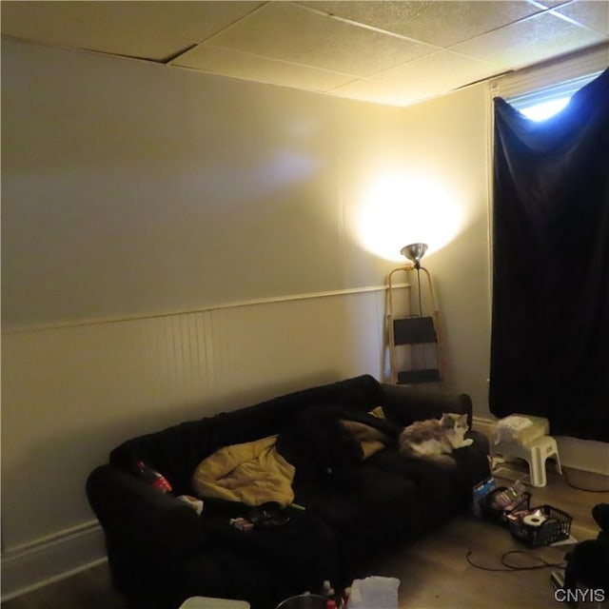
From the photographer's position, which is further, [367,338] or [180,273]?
[367,338]

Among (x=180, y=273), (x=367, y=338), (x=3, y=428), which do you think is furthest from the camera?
(x=367, y=338)

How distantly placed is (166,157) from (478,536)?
248 centimetres

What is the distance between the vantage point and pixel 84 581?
9.11 ft

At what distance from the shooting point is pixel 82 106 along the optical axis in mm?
2891

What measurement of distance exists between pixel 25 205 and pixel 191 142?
3.18 ft

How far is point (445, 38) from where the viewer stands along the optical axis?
307 cm

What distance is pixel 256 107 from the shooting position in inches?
142

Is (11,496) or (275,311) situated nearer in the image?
(11,496)

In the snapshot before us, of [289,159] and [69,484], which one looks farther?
[289,159]

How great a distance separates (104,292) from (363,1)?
5.82ft

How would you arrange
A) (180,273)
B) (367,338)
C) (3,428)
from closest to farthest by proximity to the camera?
(3,428) → (180,273) → (367,338)

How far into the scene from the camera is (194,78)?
3305mm

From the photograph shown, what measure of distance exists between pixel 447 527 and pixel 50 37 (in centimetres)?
298

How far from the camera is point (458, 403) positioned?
3.44 meters

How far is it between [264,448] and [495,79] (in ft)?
8.95

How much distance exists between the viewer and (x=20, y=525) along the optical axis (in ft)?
8.96

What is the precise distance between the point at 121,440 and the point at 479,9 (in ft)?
8.64

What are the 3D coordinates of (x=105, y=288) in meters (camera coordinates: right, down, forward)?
(-0.98, -0.08, 2.98)

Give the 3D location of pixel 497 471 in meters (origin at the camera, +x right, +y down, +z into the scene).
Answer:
(1.18, 1.03, 3.74)

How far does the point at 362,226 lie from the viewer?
427 centimetres

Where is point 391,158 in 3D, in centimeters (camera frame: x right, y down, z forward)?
(64, -107, 447)

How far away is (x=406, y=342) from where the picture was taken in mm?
4289
